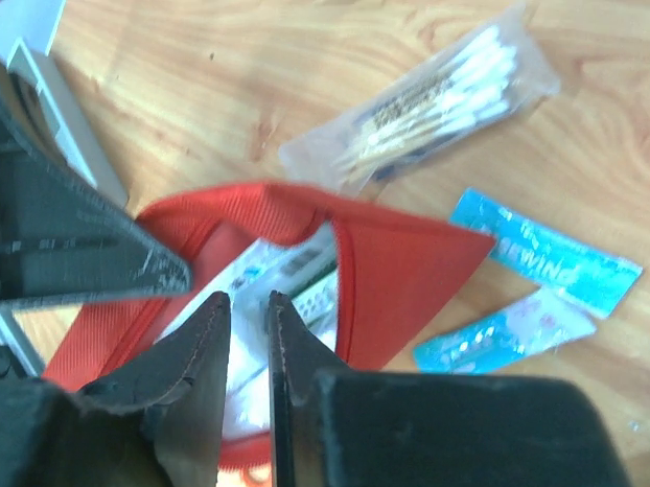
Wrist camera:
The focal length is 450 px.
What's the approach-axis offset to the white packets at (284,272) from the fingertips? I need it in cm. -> 2.8
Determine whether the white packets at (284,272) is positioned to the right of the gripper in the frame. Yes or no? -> Yes
